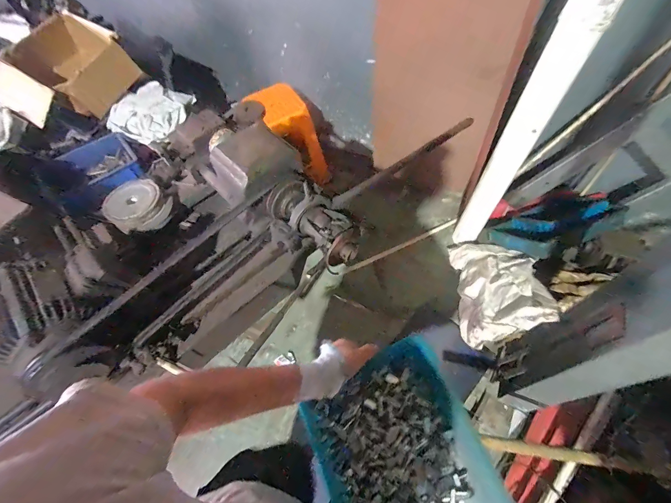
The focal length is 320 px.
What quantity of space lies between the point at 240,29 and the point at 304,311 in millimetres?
1608

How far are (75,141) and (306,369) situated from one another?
153.9 cm

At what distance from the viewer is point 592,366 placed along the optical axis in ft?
2.697

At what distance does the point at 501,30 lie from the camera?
1.518 m

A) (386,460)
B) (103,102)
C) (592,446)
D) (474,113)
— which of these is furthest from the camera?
(474,113)

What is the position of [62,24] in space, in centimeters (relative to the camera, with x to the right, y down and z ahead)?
(-104.6, -86.9, 121.2)

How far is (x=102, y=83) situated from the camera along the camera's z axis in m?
1.291

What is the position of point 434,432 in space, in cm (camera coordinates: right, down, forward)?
(15.7, 28.8, 50.3)

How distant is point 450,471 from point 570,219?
4.575ft

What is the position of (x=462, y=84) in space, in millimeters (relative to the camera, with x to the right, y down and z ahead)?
(673, -888, 1682)

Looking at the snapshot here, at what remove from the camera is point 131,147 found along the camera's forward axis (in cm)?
119.6

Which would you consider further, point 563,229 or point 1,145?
point 563,229

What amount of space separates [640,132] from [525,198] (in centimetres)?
45.5

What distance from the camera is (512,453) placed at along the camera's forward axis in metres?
1.125

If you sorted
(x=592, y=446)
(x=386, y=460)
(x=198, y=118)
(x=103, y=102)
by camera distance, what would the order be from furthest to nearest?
1. (x=103, y=102)
2. (x=592, y=446)
3. (x=198, y=118)
4. (x=386, y=460)

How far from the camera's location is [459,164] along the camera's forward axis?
5.837 feet

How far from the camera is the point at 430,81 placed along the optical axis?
1.739 metres

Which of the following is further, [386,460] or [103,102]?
[103,102]

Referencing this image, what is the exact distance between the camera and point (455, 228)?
64.27 inches

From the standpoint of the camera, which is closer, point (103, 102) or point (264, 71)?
point (103, 102)

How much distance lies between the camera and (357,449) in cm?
47.8

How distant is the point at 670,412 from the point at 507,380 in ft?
1.419

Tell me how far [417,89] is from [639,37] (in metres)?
0.914
